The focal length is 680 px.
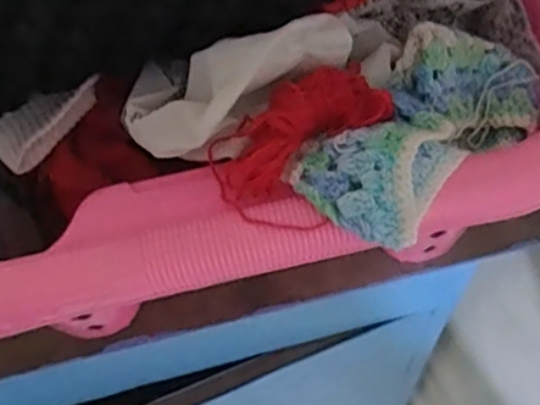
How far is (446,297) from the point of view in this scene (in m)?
0.752

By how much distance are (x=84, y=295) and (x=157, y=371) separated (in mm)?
431

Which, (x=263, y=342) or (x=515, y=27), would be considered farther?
(x=263, y=342)

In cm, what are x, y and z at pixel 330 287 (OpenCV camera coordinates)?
(4.6, 6.4, 51.8)

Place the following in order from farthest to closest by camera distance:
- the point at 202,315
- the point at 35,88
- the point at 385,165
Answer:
the point at 202,315 > the point at 35,88 > the point at 385,165

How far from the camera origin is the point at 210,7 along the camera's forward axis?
1.020 feet

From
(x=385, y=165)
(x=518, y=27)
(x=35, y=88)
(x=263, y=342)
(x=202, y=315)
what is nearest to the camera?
(x=385, y=165)

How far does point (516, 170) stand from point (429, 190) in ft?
0.152

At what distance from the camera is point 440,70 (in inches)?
13.41

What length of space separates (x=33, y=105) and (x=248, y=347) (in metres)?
0.444

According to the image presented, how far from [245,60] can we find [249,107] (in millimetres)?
33

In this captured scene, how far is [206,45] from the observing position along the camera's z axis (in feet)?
1.049

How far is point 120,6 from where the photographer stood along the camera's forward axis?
1.013 feet

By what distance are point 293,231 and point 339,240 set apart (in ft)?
0.079

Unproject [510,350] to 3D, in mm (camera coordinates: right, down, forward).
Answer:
(291, 180, 819)

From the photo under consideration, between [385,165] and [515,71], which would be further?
[515,71]

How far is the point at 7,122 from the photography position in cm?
35.3

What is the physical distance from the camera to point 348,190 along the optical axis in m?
0.304

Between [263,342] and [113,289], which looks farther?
[263,342]

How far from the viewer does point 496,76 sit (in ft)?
1.188

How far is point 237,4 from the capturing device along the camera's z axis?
310 mm

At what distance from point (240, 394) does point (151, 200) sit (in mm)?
464

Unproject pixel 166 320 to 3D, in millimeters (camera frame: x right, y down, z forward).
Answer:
(-77, 88, 511)
